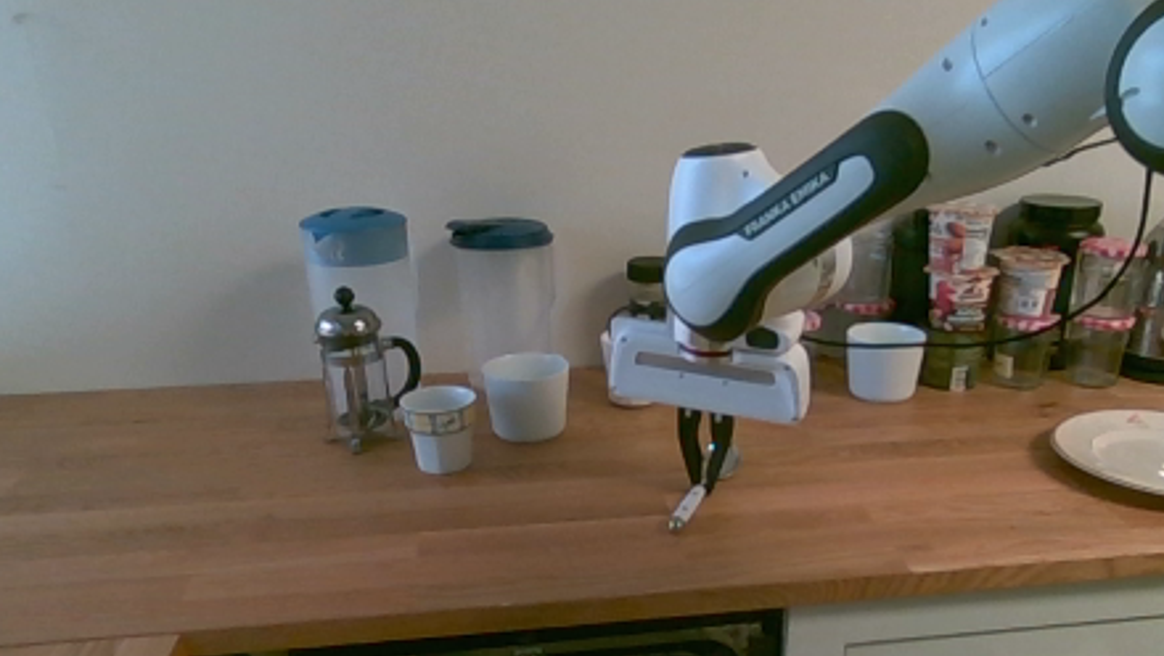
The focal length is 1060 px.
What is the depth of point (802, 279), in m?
0.872
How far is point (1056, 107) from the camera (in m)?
0.667
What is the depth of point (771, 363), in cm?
99.2
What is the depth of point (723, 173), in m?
0.911
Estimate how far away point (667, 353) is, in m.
1.039
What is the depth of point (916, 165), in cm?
71.7
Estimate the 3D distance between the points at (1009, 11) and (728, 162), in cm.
29.0
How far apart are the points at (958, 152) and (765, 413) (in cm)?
36.6
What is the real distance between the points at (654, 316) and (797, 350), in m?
0.143
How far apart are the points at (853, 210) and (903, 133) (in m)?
0.060
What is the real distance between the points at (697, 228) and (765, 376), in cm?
21.3
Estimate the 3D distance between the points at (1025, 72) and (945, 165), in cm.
7.7
